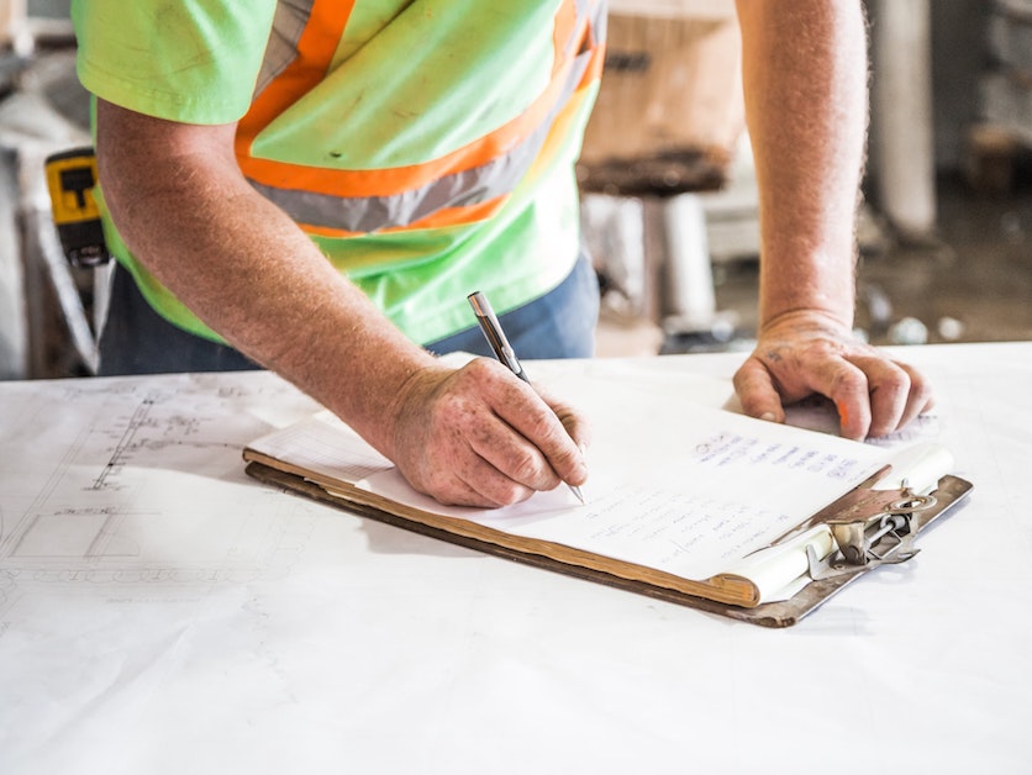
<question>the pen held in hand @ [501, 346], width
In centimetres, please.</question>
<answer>1.1 centimetres</answer>
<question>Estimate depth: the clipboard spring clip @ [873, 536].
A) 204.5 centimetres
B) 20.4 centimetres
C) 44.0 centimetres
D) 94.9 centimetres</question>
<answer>D</answer>
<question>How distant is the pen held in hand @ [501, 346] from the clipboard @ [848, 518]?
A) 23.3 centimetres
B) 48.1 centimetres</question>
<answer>A</answer>
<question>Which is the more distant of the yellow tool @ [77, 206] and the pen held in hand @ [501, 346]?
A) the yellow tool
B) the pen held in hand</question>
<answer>A</answer>
